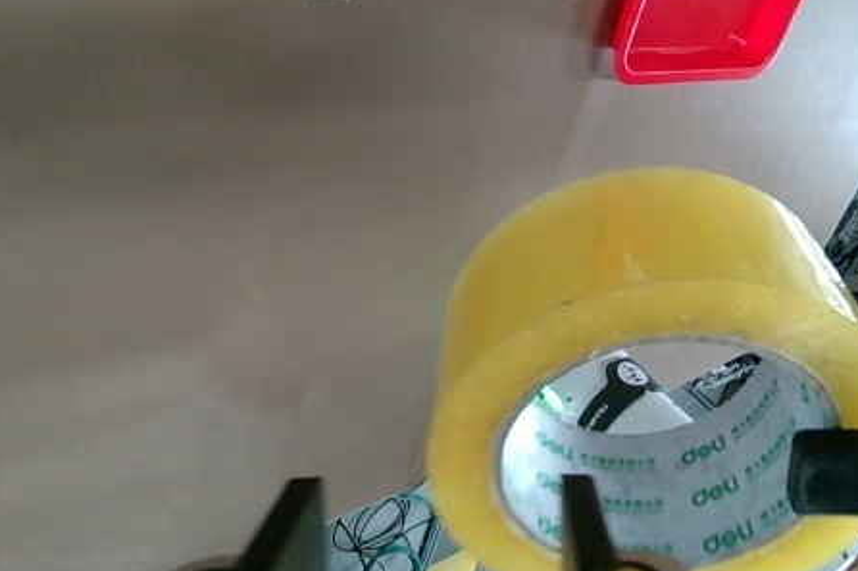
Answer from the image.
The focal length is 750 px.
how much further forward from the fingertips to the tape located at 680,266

5.7 cm

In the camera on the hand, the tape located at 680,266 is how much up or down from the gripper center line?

up: 4.7 cm

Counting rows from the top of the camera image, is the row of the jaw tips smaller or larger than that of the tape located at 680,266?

larger

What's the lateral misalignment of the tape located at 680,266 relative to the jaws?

right: 6.5 cm

